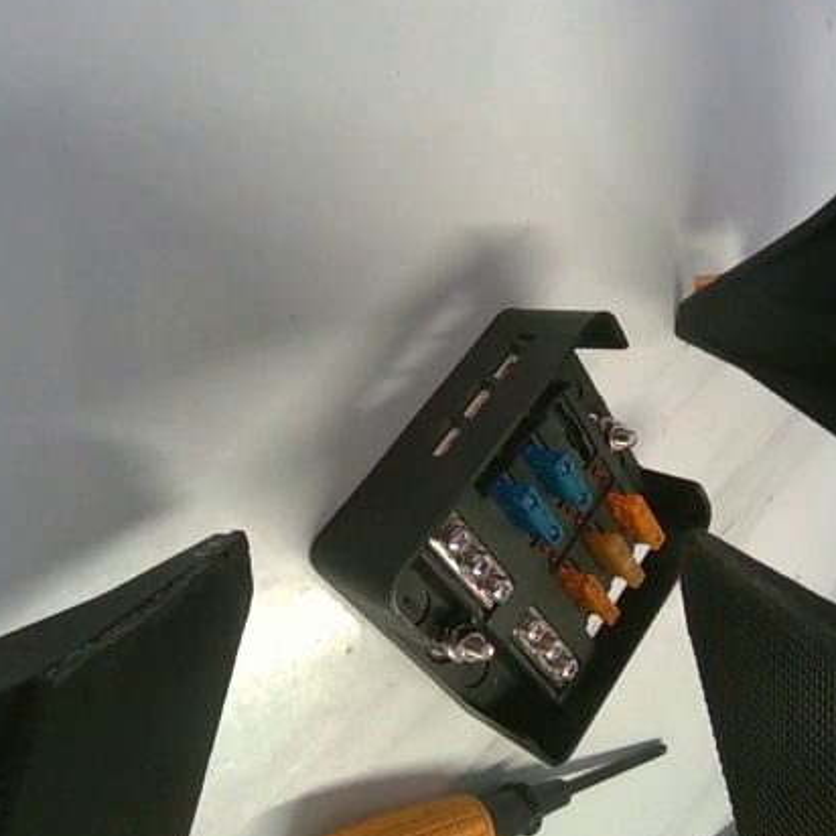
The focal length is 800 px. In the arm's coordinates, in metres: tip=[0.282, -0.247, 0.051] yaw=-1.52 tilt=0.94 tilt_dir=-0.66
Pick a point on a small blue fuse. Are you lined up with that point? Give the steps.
Small blue fuse: pixel (552, 465)
Where the gripper would land if lowered vertically: (313, 497)
Error right in the picture ~ 0.044 m
Error up in the picture ~ 0.006 m
Picture right, in the arm's axes = (cos(yaw), sin(yaw)) = (cos(-1.52), sin(-1.52)) = (0.051, -0.999)
Picture up, in the arm's axes = (-sin(yaw), cos(yaw)) = (0.999, 0.051)
Move = error right * picture right + error up * picture up = 0.044 * (0.051, -0.999) + 0.006 * (0.999, 0.051) = (0.008, -0.044) m
New position = tip + move = (0.282, -0.247) + (0.008, -0.044) = (0.290, -0.291) m
Length of the move = sqrt(0.008**2 + (-0.044)**2) = 0.045 m
Lined up (within 0.02 m)? 0.045 >= 0.02, so no
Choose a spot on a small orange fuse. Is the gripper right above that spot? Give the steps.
Small orange fuse: pixel (634, 514)
Where the gripper would land if lowered vertically: (313, 497)
Error right in the picture ~ 0.076 m
Error up in the picture ~ -0.013 m
Picture right, in the arm's axes = (cos(yaw), sin(yaw)) = (cos(-1.52), sin(-1.52)) = (0.051, -0.999)
Picture up, in the arm's axes = (-sin(yaw), cos(yaw)) = (0.999, 0.051)
Move = error right * picture right + error up * picture up = 0.076 * (0.051, -0.999) + (-0.013) * (0.999, 0.051) = (-0.009, -0.077) m
New position = tip + move = (0.282, -0.247) + (-0.009, -0.077) = (0.273, -0.324) m
Length of the move = sqrt((-0.009)**2 + (-0.077)**2) = 0.078 m
Lined up (within 0.02 m)? 0.078 >= 0.02, so no
